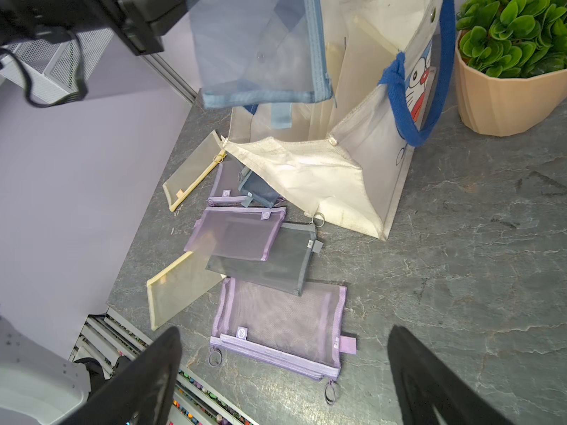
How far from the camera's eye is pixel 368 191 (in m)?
0.278

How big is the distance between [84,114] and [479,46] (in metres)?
0.819

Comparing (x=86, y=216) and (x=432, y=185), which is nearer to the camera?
(x=432, y=185)

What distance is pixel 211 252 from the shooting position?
0.495 metres

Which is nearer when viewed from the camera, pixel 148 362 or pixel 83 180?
pixel 148 362

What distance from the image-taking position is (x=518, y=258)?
29.7 cm

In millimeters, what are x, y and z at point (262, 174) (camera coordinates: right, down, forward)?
(-28, -49, 323)

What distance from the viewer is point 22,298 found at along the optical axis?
22.36 inches

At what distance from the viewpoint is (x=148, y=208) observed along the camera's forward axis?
728 millimetres

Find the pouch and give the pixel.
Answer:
(258, 55)

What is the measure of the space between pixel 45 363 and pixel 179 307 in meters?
0.230

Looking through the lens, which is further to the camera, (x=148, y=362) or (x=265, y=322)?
(x=265, y=322)

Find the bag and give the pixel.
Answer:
(328, 183)

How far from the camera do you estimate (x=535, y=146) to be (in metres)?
0.325

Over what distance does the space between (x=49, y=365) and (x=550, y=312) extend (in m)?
0.617

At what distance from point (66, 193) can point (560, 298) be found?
36.71 inches

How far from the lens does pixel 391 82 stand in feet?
0.656

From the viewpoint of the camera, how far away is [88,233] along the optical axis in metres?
0.646

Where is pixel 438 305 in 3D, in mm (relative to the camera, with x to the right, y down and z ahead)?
(205, 114, 319)
